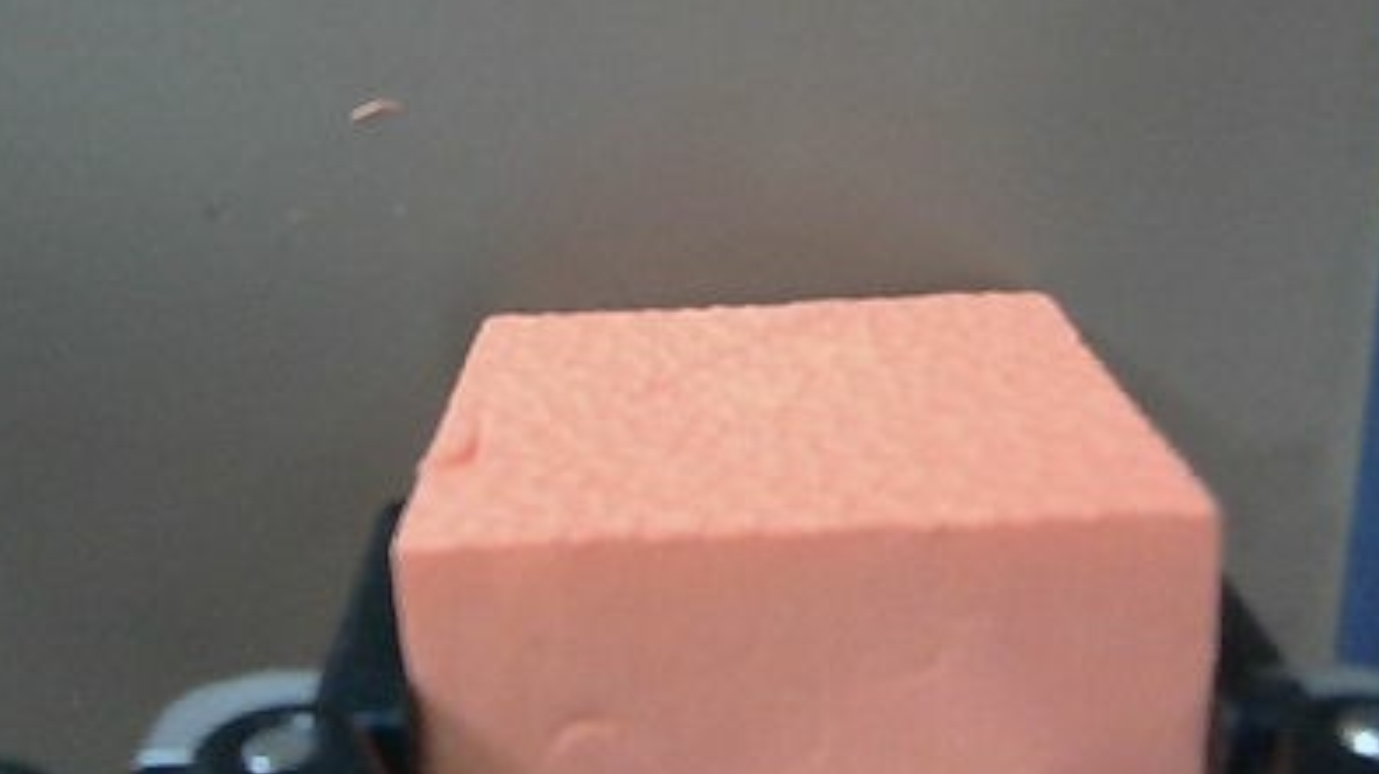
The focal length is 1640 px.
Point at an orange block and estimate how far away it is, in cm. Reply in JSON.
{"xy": [810, 614], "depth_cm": 11.5}
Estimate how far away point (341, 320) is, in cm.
16.9
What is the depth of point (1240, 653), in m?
0.125
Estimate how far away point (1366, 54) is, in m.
0.162
